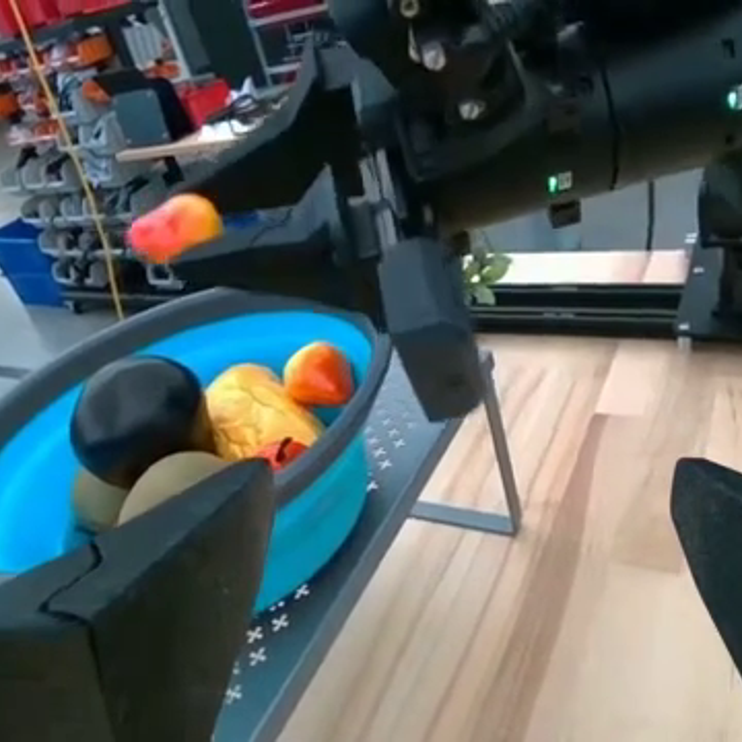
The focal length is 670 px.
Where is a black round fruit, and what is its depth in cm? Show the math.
Position in the image: (139, 421)
Endpoints: (75, 449), (198, 382)
Span in the image = √((198 - 75)² + (449 - 382)²) = 140 px
Actual span ≈ 5.4 cm
Depth = focal length × actual span / span in the image = 670 × 5.4 / 140 = 25.8 cm
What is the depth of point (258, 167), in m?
0.249
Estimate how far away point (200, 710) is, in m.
0.080
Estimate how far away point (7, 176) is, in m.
3.044
